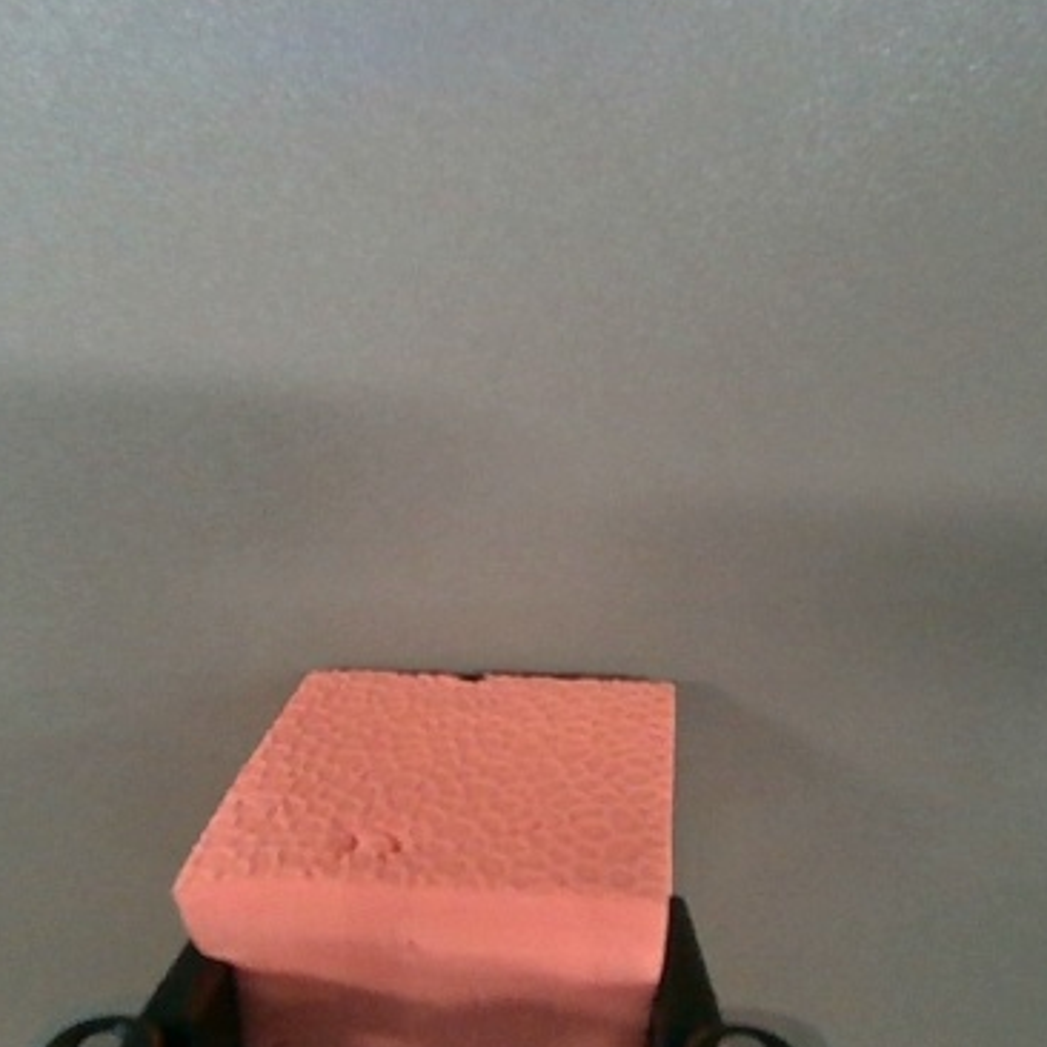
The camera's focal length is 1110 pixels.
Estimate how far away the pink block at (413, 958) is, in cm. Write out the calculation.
Actual size ≈ 5.4 cm
Edge pixels: (211, 954), (658, 963)
Apparent size = √((658 - 211)² + (963 - 954)²) = 447 px
Depth = focal length · actual size / apparent size = 1110 · 5.4 / 447 = 13.4 cm
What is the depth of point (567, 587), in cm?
17.8
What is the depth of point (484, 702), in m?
0.168
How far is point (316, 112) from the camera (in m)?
0.159
